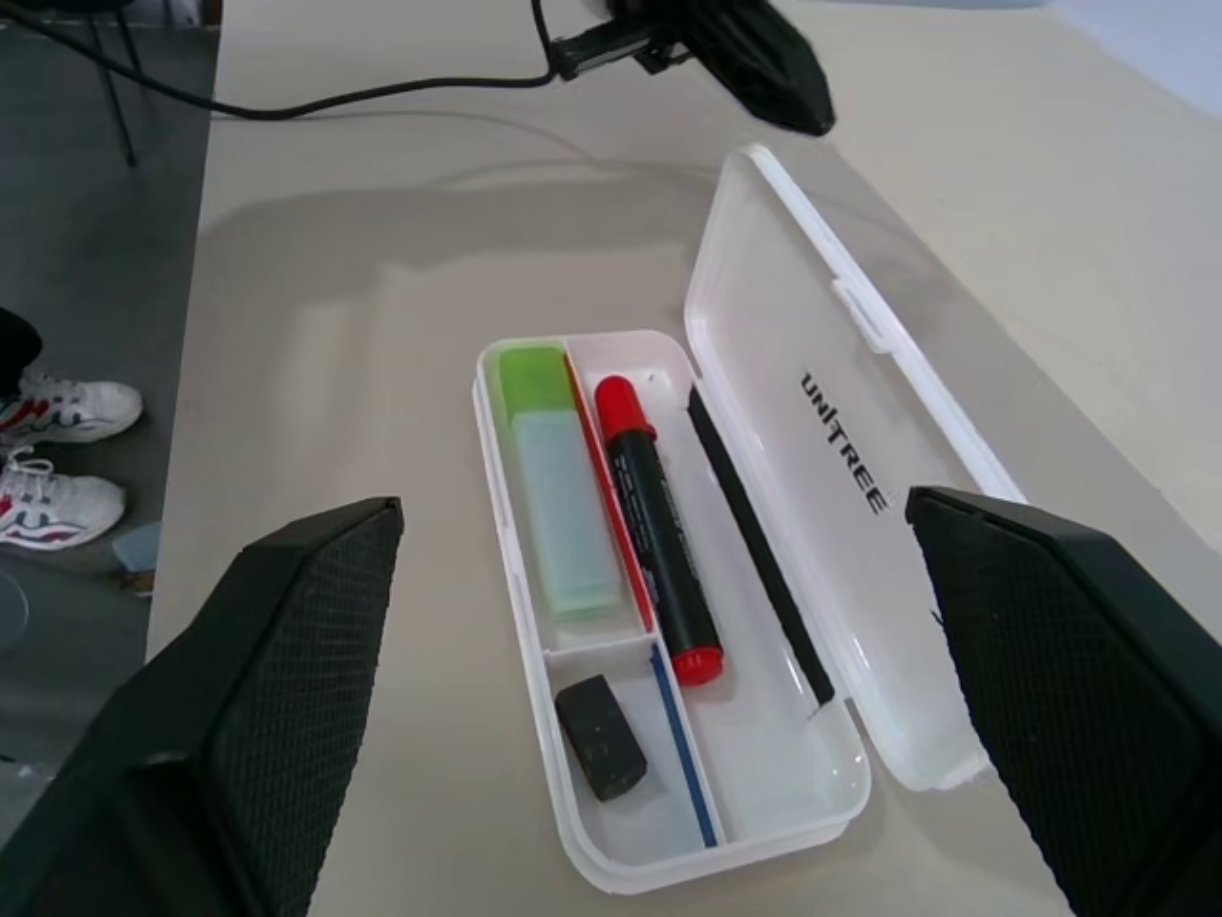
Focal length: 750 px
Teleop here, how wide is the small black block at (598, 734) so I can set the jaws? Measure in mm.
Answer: That'd be about 17 millimetres.
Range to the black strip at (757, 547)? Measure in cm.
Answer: Approximately 26.6 centimetres.
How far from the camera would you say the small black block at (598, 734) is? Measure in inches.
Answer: That's 8.4 inches.
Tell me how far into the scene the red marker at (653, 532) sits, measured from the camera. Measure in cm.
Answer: I'd estimate 25.6 centimetres.
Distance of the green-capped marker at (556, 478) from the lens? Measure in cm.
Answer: It's roughly 27.4 centimetres from the lens.
